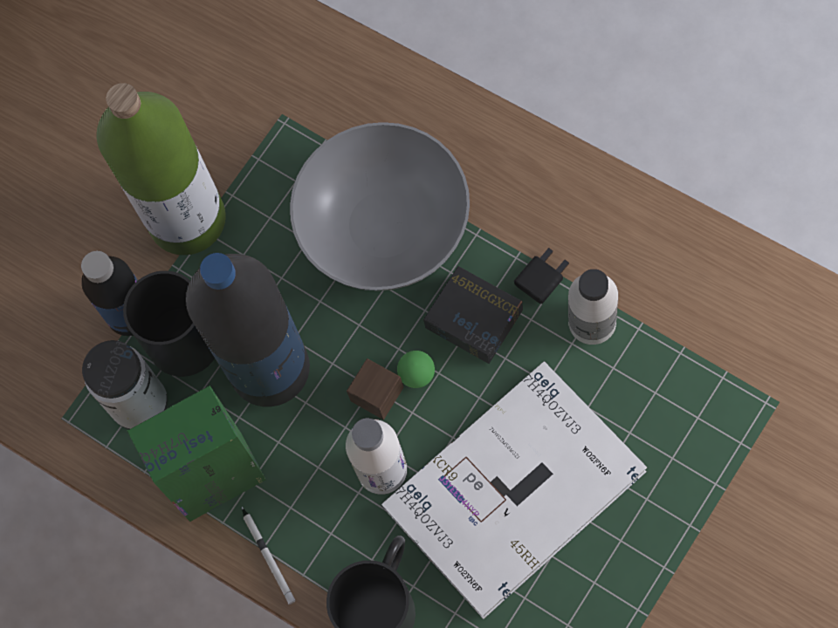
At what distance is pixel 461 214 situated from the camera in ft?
6.442

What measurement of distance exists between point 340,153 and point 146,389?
1.129 feet

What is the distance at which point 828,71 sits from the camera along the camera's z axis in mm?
2814

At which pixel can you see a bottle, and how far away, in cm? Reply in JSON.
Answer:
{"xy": [160, 170], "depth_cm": 180.6}

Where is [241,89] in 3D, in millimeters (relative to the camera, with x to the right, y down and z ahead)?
(-202, -256, 2079)

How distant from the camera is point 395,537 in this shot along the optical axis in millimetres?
1837

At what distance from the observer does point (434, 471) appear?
74.65 inches

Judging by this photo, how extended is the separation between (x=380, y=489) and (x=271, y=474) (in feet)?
0.401

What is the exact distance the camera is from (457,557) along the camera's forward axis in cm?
186.5

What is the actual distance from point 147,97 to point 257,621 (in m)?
1.054

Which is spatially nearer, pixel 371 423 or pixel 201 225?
pixel 371 423

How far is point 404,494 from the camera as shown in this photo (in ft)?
6.203

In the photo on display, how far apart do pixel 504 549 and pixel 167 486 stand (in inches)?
13.83

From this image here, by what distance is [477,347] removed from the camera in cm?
192.4

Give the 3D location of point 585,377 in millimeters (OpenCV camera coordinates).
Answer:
(176, 67, 1936)

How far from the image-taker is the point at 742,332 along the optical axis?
194.0cm

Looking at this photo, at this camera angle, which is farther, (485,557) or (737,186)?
(737,186)

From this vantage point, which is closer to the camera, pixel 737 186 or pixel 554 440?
pixel 554 440
